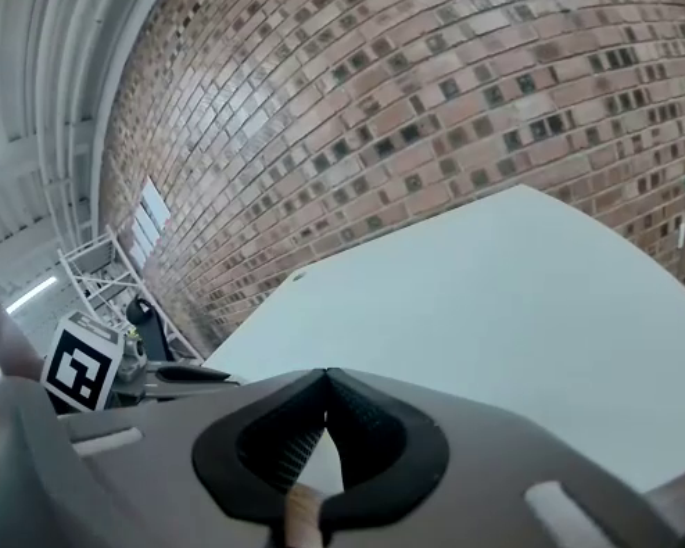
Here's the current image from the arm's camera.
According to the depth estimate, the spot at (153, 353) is 99.2 centimeters from the camera.
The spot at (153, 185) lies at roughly 88.8 centimeters from the camera.
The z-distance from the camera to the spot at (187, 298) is 136.3 centimeters.
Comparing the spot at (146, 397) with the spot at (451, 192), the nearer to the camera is the spot at (146, 397).
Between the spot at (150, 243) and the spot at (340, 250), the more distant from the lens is the spot at (150, 243).
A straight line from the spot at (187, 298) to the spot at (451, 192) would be 175.2 centimeters long.
